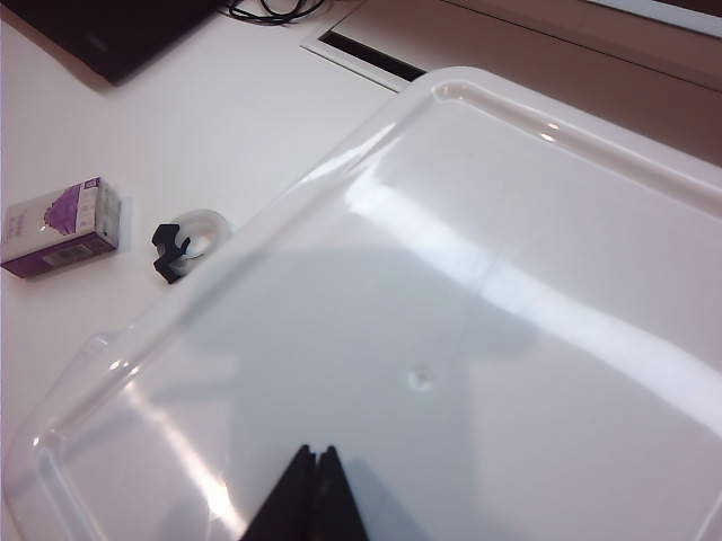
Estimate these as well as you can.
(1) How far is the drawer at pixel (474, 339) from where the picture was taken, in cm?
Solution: 27.0 centimetres
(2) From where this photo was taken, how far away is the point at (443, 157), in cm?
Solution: 34.7 centimetres
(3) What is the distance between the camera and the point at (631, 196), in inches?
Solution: 11.8 inches
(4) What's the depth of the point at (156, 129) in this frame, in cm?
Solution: 44.5 centimetres
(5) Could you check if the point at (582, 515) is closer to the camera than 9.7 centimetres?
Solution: No
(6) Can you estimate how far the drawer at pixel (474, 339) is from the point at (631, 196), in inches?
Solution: 5.1 inches
